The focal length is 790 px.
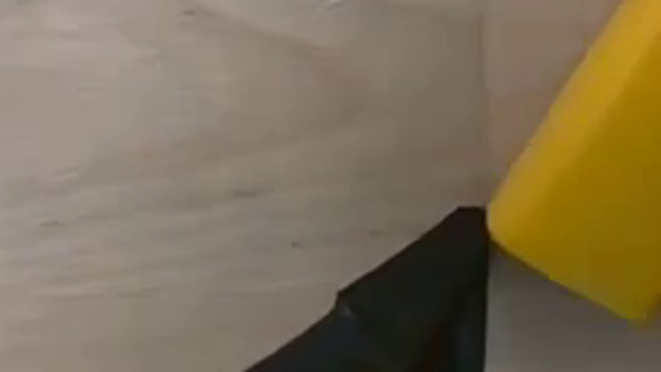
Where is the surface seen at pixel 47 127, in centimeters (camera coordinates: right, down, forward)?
(-3.6, -0.8, 11.5)

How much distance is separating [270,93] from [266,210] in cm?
1.7

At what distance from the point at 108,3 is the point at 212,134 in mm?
21

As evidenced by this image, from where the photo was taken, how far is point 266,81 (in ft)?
0.35

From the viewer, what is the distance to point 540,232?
9.0cm

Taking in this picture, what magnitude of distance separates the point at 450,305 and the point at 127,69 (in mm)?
56

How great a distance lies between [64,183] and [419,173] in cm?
4.8

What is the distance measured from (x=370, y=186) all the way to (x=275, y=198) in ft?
0.04

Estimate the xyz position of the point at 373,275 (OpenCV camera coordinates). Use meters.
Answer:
(0.005, 0.009, 0.083)

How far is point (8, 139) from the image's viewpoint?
0.12 metres

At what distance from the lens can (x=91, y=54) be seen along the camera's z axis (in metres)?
0.11

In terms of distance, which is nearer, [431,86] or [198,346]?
[431,86]

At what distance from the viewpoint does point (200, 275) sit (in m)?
0.12

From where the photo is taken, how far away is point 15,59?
0.366ft

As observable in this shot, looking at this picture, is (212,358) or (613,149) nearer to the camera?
(613,149)

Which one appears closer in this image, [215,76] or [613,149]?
[613,149]

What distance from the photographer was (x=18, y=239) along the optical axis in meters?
0.12

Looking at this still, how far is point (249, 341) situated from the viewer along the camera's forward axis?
0.400ft

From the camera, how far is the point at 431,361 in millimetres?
70

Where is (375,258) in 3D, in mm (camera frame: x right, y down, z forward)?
(7, 10, 113)
